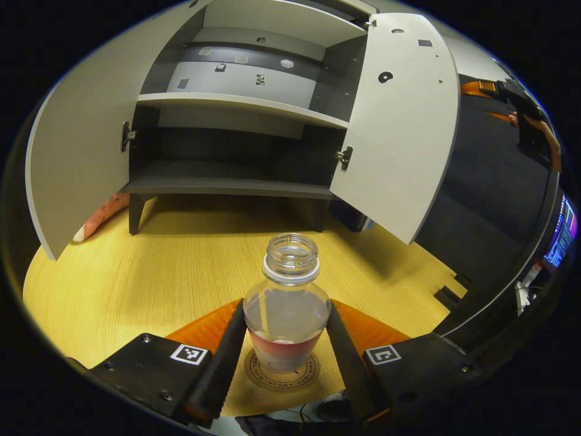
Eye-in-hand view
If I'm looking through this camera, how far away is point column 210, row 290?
about 10.1 inches
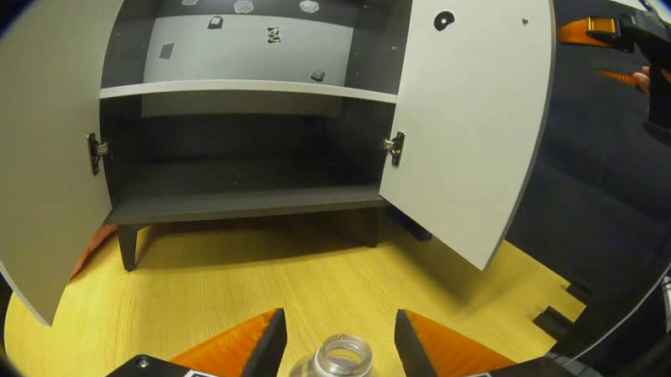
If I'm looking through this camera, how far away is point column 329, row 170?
about 21.6 inches
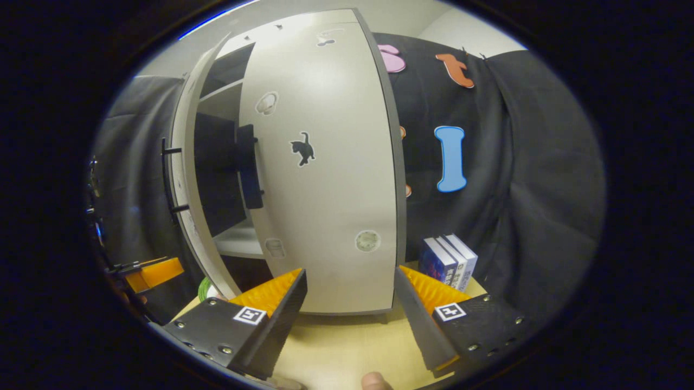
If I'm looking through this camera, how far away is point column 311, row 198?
about 11.3 inches
